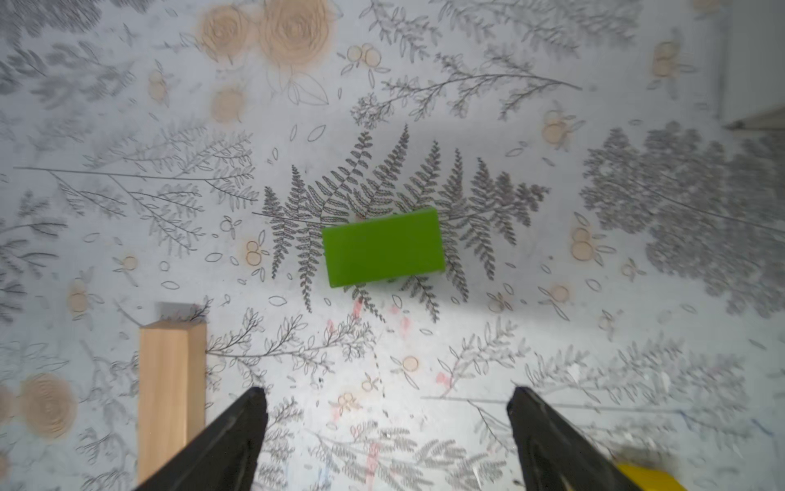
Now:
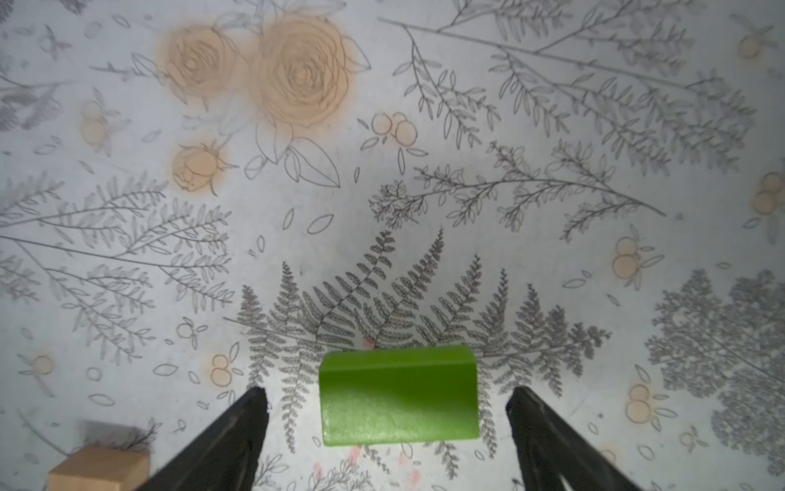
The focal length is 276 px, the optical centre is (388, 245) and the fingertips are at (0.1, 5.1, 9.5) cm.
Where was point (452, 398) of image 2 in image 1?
[421, 239]
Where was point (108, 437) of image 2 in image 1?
[176, 313]
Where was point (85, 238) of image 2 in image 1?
[154, 167]
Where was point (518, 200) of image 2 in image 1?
[462, 94]
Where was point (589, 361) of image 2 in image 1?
[535, 214]
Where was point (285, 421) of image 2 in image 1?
[303, 287]
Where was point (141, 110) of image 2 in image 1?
[187, 71]
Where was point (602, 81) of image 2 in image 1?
out of view
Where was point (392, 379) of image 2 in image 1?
[375, 229]
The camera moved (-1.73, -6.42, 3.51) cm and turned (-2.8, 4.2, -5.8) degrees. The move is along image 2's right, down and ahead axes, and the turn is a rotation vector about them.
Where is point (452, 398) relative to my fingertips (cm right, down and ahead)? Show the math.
In image 1: (421, 239)
Lens distortion: small
With the camera's turn undone = (421, 239) rotated by (2.8, -4.2, 5.8) degrees = (402, 228)
Disparity in y = 228 - 398 = -170 px
Pixels from centre = 228 - 245 = -17 px
Depth = (focal length * move down - pixels from centre * move ahead) / disparity = (276 * (-6.42) - (-17) * 3.51) / (-170) = (-1771.92 - (-59.67)) / (-170) = -1712.25 / (-170) = 10.1 cm
Right of the camera ~ 2.3 cm
Down from the camera ~ 5.2 cm
From the fingertips = (right, down, depth) - fingertips = (2.3, 5.2, 10.1) - (0.1, 5.1, 9.5) = (2.2, 0.1, 0.6) cm
Is that point where the fingertips would close? maybe
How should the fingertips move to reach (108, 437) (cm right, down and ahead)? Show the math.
In image 1: (176, 313)
Lens distortion: small
With the camera's turn undone = (176, 313) rotated by (2.8, -4.2, 5.8) degrees = (139, 279)
Disparity in y = 279 - 437 = -158 px
Pixels from centre = 279 - 245 = 34 px
Depth = (focal length * move down - pixels from centre * move ahead) / disparity = (276 * (-6.42) - 34 * 3.51) / (-158) = (-1771.92 - 119.34) / (-158) = -1891.26 / (-158) = 12.0 cm
Right of the camera ~ -12.3 cm
Down from the camera ~ 7.8 cm
From the fingertips = (right, down, depth) - fingertips = (-12.3, 7.8, 12.0) - (0.1, 5.1, 9.5) = (-12.4, 2.7, 2.5) cm
Is that point where the fingertips would close? no
